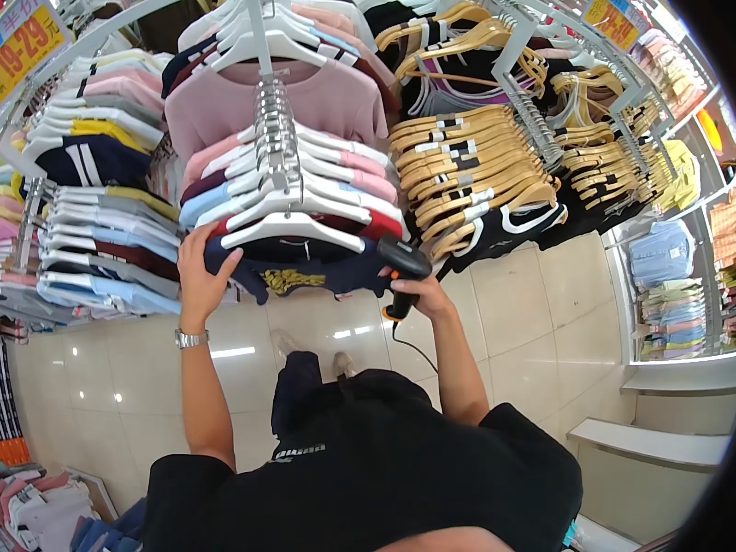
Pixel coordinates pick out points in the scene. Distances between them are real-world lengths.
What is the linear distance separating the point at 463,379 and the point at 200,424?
0.452 m

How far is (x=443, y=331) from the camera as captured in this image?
1.617 ft

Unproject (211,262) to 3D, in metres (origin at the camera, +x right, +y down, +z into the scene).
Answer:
(-0.245, -0.022, 0.395)

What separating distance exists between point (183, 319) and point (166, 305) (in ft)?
0.637

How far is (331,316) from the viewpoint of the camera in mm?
1356

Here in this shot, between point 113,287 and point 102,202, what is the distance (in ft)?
0.660

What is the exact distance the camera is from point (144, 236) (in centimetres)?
46.6

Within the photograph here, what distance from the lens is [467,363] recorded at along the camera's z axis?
47.7 cm

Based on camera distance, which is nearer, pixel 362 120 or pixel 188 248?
pixel 188 248

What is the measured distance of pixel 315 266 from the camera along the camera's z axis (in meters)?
0.621

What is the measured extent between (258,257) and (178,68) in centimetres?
44.8

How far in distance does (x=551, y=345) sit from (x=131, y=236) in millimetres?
2109

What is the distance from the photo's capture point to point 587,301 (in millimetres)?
1534

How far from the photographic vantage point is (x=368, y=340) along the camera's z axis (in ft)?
4.986

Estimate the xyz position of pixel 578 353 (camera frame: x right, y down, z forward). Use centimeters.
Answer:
(145.4, 51.6, 147.5)

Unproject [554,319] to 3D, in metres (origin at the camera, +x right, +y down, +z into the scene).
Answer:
(1.246, 0.281, 1.553)

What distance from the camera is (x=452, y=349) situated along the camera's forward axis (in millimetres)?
482

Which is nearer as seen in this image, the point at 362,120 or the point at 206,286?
the point at 206,286

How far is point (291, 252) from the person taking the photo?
1.964ft

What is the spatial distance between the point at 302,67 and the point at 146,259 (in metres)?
0.499
